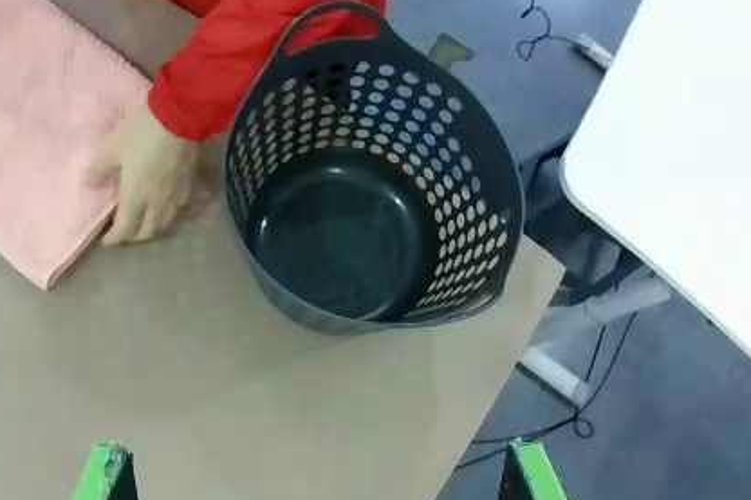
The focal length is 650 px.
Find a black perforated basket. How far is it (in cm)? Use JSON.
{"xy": [374, 188], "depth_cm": 70.4}
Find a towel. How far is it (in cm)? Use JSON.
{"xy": [0, 98], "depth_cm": 66.8}
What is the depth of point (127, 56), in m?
0.721
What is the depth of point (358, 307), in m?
0.680
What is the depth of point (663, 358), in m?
1.717
